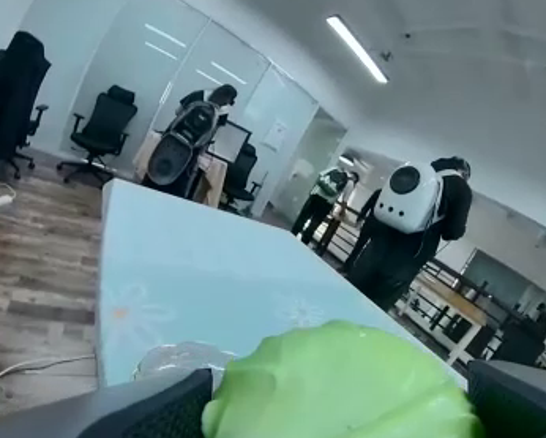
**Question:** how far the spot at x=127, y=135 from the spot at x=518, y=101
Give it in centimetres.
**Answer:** 509.2 centimetres

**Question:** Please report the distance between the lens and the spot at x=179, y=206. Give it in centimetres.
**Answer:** 82.7 centimetres

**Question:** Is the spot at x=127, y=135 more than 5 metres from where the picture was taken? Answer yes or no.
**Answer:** No

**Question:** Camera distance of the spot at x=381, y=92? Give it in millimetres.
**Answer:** 4297 millimetres

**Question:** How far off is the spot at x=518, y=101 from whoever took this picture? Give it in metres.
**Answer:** 2.164 metres

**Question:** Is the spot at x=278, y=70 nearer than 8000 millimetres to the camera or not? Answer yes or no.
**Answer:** Yes

